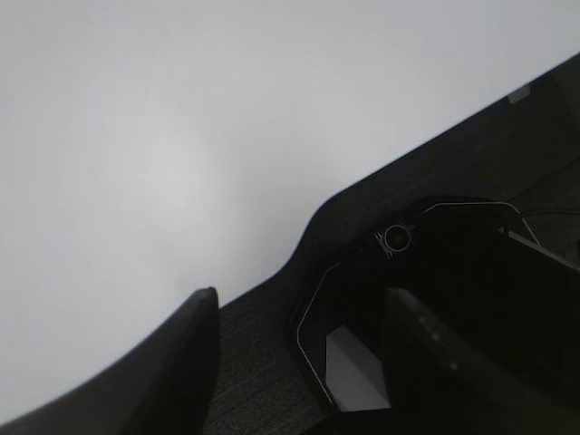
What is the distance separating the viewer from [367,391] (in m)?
0.67

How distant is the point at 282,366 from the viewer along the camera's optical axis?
97.6cm

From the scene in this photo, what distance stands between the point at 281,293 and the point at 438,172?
0.46 meters

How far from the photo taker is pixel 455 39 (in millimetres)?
299

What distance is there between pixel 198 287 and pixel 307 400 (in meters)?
0.80

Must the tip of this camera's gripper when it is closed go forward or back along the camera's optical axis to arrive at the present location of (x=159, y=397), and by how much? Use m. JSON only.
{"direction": "back", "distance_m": 0.047}

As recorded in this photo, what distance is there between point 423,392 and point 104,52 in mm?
277

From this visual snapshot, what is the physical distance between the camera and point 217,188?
0.28 m

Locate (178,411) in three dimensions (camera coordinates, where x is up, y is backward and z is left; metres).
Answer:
(-0.040, -0.085, 0.021)

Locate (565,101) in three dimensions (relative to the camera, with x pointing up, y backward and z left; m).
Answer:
(0.242, -1.092, -0.669)

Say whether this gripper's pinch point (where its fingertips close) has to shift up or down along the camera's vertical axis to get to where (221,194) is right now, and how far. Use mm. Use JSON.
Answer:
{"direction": "up", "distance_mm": 36}

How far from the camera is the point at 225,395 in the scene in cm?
96.3

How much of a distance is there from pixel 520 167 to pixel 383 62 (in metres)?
0.91

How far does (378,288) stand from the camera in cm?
85.2

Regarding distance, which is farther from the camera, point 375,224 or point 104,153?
point 375,224

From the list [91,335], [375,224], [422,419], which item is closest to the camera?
[422,419]

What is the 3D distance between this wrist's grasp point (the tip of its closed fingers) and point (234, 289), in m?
0.16

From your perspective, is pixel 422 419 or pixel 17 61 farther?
pixel 17 61

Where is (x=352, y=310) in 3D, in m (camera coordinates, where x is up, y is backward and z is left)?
(-0.206, -0.847, -0.118)

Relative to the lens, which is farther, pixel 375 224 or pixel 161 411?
pixel 375 224

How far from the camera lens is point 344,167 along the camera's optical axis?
0.935ft

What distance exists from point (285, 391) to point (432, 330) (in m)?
0.96

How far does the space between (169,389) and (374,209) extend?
973mm

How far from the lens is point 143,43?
0.29 m

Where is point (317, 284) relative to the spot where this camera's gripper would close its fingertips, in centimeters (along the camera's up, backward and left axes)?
(-14.3, -82.2, -5.6)

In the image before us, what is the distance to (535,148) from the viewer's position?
1.07m

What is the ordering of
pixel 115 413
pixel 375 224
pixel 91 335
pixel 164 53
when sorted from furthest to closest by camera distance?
1. pixel 375 224
2. pixel 164 53
3. pixel 91 335
4. pixel 115 413
